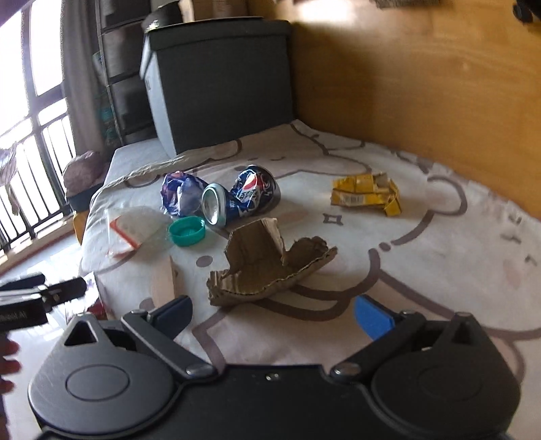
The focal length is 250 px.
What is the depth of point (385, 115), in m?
0.439
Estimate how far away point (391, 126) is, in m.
0.439
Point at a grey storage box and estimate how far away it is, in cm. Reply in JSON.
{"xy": [216, 78], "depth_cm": 51.1}
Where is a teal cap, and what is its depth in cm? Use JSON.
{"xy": [186, 231], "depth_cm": 32.4}
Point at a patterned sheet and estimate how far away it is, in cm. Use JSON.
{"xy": [461, 248], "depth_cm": 24.0}
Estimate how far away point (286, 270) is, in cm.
22.8
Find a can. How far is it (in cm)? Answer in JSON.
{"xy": [254, 193], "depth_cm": 32.4}
